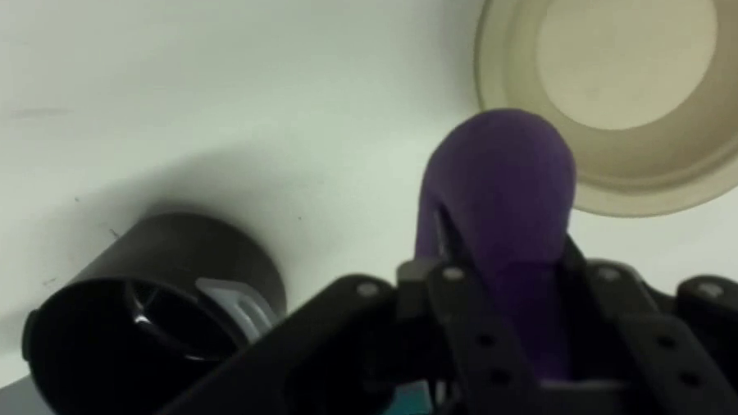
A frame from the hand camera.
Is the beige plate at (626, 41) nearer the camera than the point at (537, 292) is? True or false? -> false
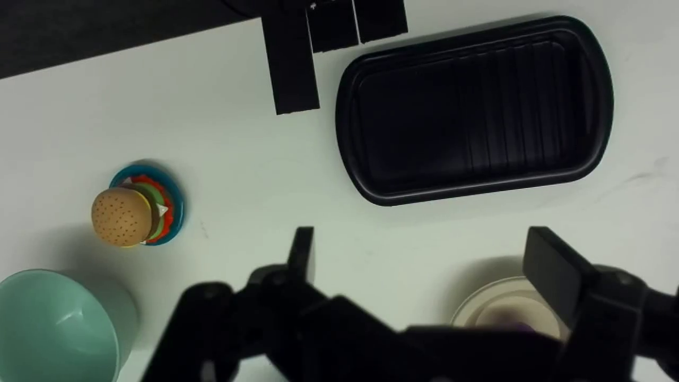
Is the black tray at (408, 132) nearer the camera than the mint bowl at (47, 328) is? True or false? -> true
